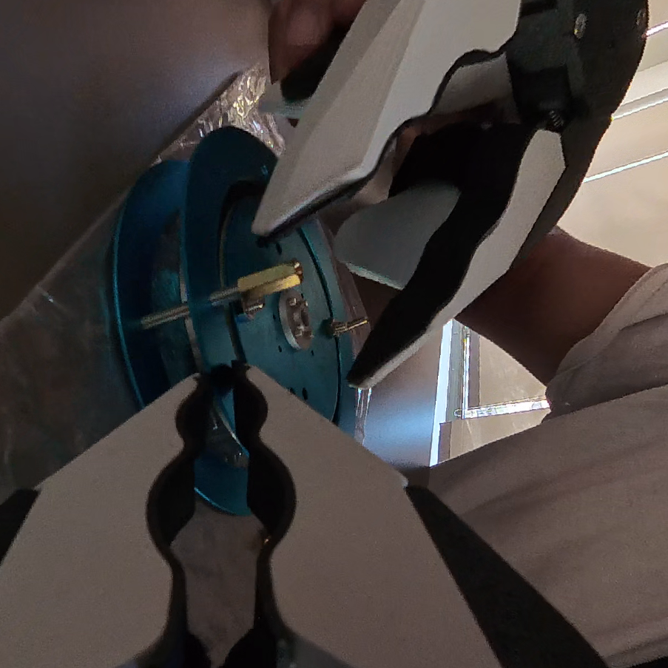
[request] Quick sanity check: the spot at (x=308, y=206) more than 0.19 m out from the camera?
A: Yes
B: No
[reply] B
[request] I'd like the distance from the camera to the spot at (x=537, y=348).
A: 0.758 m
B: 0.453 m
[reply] B
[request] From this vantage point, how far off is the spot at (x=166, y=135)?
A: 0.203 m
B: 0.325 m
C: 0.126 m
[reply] A
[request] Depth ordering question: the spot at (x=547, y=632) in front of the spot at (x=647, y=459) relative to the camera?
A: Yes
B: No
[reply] A
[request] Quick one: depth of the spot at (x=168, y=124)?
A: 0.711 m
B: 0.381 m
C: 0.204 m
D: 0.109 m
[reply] C
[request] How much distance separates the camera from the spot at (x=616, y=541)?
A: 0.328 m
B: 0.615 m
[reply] A
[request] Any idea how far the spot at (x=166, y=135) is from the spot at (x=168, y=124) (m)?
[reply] 0.004 m
